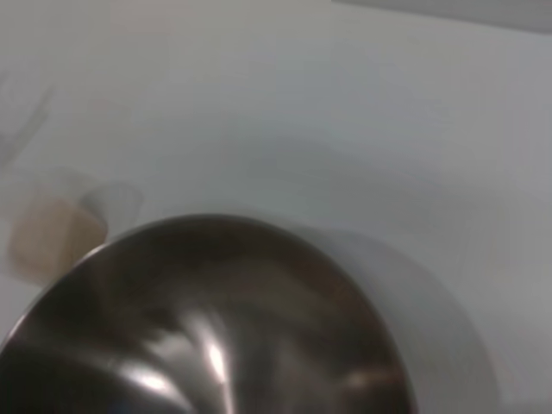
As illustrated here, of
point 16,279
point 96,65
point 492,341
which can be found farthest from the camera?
point 96,65

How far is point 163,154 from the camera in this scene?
411mm

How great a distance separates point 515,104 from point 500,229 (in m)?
0.090

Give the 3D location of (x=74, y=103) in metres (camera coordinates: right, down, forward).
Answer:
(-0.180, -0.092, 0.458)

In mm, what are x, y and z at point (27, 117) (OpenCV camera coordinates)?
(-225, -80, 467)

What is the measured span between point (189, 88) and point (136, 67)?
2.35 inches

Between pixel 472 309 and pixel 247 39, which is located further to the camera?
pixel 247 39

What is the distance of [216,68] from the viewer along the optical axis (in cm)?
43.1

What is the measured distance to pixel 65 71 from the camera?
477mm

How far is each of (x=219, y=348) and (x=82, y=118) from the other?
0.808 feet

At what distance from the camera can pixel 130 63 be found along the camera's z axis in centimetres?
45.8

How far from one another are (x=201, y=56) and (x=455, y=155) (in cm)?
22.4

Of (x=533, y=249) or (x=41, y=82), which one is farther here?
(x=41, y=82)

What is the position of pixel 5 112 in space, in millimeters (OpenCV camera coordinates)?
(-250, -87, 477)

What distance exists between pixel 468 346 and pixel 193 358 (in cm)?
16.2

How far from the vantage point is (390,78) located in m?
0.383

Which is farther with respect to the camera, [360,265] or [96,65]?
[96,65]

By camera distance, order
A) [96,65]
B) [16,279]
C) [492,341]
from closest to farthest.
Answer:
[492,341] < [16,279] < [96,65]

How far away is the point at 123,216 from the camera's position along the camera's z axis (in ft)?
1.303

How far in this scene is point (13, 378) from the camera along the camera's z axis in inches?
11.59

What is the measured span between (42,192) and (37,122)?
7.3 cm

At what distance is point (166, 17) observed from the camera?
468 millimetres

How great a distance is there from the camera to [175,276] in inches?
12.64
